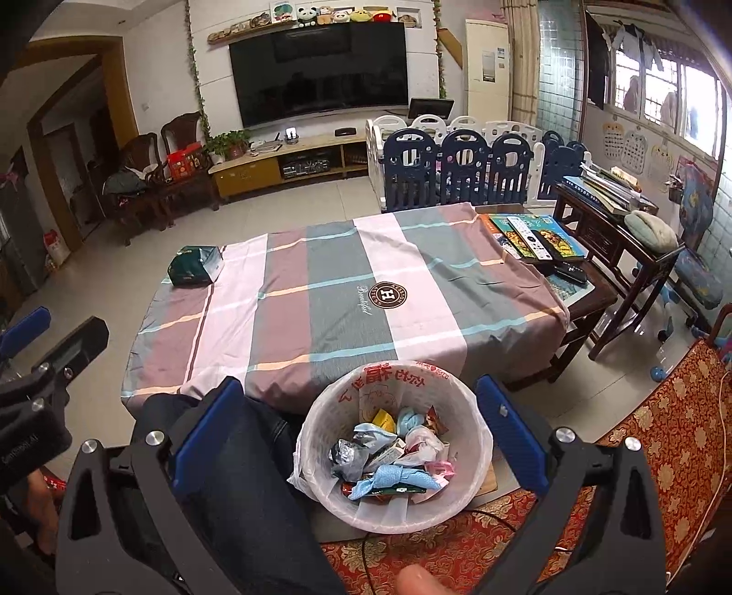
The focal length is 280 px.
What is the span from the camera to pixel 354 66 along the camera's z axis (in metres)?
2.023

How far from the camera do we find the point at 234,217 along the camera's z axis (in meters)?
2.160

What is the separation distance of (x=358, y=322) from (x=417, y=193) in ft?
4.882

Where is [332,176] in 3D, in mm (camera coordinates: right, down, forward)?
(-291, -1178, 2563)

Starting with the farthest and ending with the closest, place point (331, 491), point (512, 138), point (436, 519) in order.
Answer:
1. point (512, 138)
2. point (331, 491)
3. point (436, 519)

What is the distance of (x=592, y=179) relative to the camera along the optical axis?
73.0 cm

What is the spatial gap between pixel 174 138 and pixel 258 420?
10.268 ft

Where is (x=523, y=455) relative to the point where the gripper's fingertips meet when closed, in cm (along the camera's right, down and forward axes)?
(5.3, 1.6, -5.7)

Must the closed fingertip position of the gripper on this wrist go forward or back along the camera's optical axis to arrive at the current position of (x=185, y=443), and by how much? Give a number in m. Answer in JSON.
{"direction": "back", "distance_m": 0.062}

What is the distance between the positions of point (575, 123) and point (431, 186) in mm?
1761

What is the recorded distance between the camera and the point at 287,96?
213.8cm

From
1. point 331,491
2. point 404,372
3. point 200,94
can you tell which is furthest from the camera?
point 200,94

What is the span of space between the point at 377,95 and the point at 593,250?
2452 mm

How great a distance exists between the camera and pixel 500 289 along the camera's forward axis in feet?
1.885

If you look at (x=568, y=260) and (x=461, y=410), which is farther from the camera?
(x=568, y=260)

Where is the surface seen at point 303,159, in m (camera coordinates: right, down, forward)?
(-0.537, -1.243, 2.290)

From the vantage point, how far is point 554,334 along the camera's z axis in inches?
20.33

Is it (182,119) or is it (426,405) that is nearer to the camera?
(426,405)

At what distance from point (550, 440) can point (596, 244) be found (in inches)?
44.21

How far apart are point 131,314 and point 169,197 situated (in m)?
1.581

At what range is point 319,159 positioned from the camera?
2.324 m

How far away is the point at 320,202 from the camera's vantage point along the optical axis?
7.093 ft

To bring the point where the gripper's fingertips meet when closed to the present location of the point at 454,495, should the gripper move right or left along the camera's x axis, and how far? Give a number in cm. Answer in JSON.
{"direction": "right", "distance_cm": 13.2}

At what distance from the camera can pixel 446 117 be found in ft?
7.804

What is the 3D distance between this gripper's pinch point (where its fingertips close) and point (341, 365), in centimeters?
36.5

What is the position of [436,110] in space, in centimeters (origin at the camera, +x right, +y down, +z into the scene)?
(74.0, -188.3, 231.3)

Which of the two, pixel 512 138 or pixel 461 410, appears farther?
pixel 512 138
